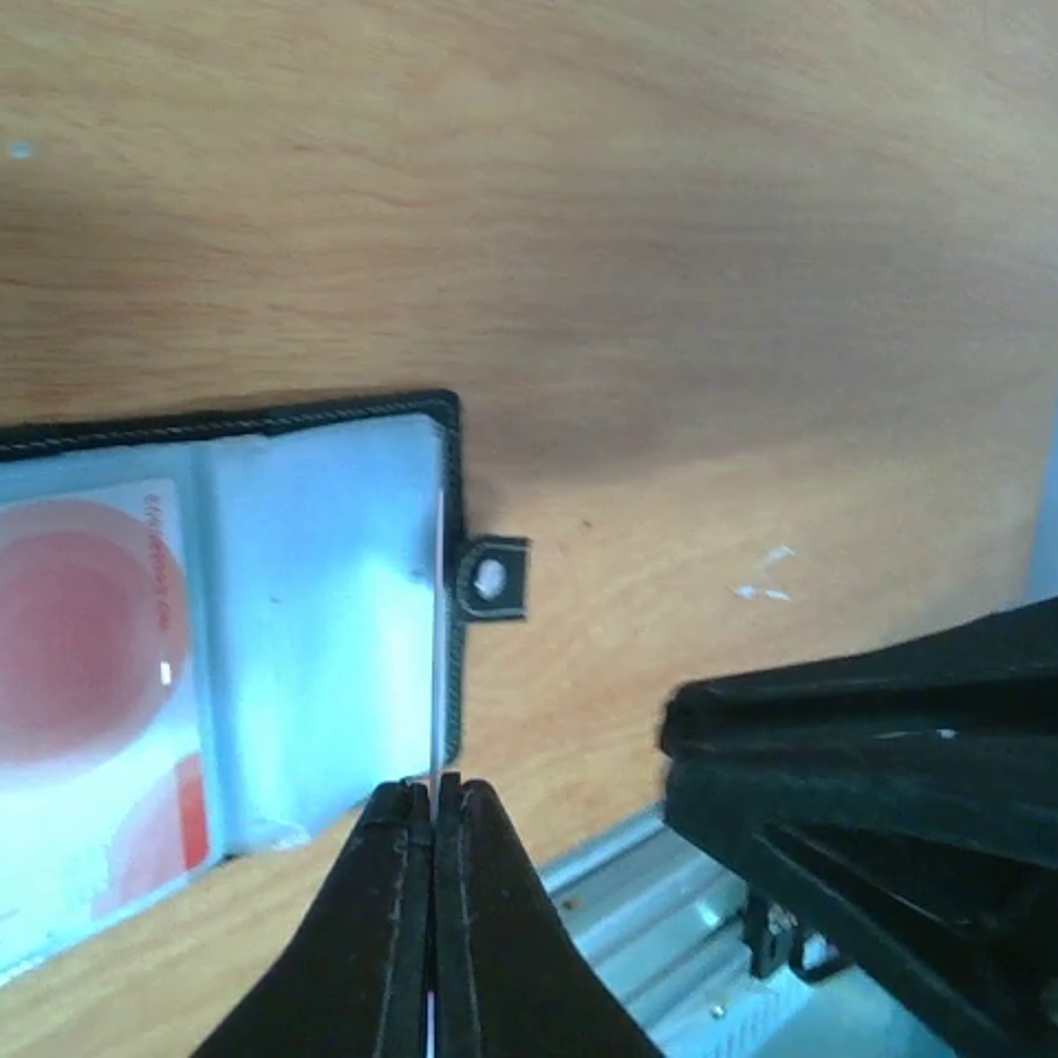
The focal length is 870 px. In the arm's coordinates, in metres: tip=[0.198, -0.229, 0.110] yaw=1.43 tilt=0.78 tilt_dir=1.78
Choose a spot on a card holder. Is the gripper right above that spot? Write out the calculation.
Card holder: at (177, 629)
Going straight down, the gripper lands at: (108, 628)
Offset right in the image ≈ 0.014 m
Offset up in the image ≈ -0.004 m
Image right, in the arm's axes = (cos(yaw), sin(yaw)) = (cos(1.43), sin(1.43)) = (0.140, 0.990)
Image up, in the arm's axes = (-sin(yaw), cos(yaw)) = (-0.990, 0.140)
Move = offset right × image right + offset up × image up = 0.014 × (0.140, 0.990) + (-0.004) × (-0.990, 0.140) = (0.006, 0.013) m
Goal = tip + move = (0.198, -0.229) + (0.006, 0.013) = (0.204, -0.216) m
Distance to move = √(0.006² + 0.013²) = 0.014 m
Lined up (within 0.02 m)? 0.014 < 0.02, so yes
